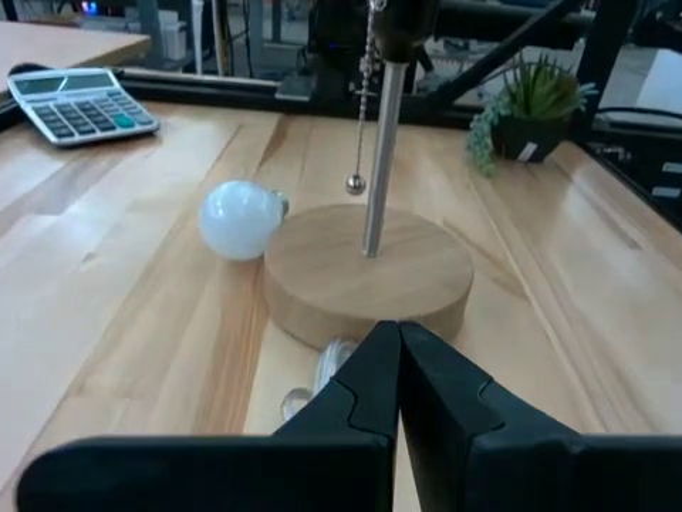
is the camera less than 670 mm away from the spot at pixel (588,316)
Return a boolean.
true

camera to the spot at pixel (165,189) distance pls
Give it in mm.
438 mm

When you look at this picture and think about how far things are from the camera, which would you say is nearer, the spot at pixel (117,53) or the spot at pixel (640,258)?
the spot at pixel (640,258)

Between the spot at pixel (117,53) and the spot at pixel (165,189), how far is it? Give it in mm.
673 mm

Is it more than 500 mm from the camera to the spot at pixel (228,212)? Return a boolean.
false

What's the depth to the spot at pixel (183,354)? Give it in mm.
266 mm

